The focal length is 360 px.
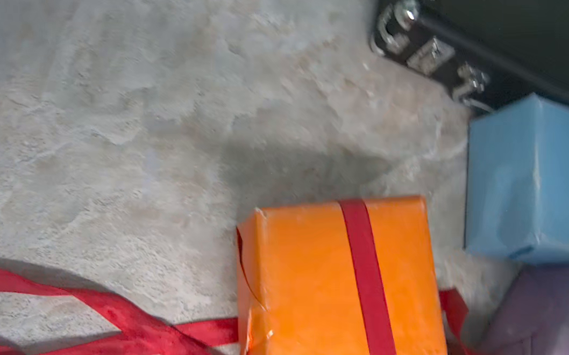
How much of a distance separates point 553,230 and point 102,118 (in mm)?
386

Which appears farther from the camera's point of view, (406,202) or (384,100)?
(384,100)

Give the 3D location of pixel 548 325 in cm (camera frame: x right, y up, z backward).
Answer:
(22.8, -12.1, -29.8)

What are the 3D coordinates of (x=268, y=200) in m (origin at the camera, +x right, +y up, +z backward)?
(-0.014, -0.021, -0.317)

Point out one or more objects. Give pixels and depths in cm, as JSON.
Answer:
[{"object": "light blue box", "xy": [552, 180], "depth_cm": 31.8}]

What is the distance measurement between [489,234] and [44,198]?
38.1 centimetres

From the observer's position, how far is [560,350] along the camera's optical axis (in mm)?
281

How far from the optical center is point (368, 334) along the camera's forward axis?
233 millimetres

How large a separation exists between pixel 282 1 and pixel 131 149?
20.0cm

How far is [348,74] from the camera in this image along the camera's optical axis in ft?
1.231

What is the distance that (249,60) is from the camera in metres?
0.346

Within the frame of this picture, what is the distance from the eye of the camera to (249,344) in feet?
0.733

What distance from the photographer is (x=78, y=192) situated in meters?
0.274

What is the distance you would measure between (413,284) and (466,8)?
254 mm

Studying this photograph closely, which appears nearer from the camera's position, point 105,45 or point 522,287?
point 105,45

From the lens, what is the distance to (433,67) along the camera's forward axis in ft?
1.224

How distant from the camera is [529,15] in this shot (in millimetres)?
379

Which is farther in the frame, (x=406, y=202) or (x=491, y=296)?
(x=491, y=296)
